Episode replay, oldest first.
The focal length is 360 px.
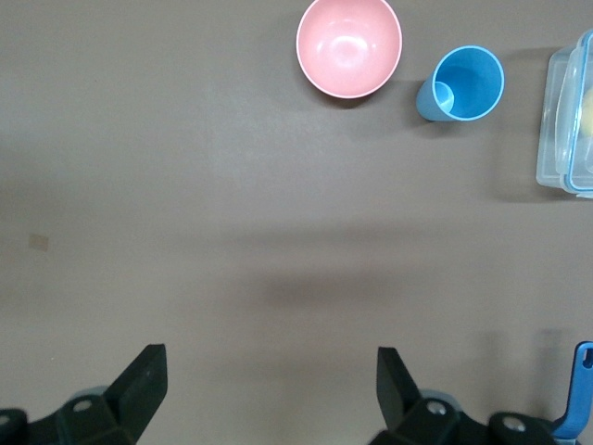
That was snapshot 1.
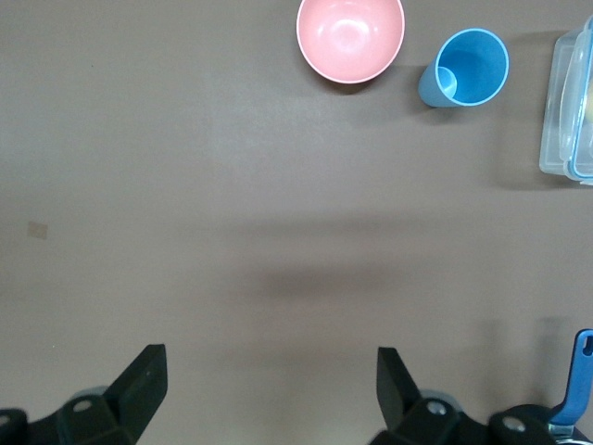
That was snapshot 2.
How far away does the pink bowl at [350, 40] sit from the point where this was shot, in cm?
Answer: 48.7 cm
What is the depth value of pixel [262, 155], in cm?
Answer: 52.5 cm
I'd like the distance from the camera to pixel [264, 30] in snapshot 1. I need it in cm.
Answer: 50.4 cm
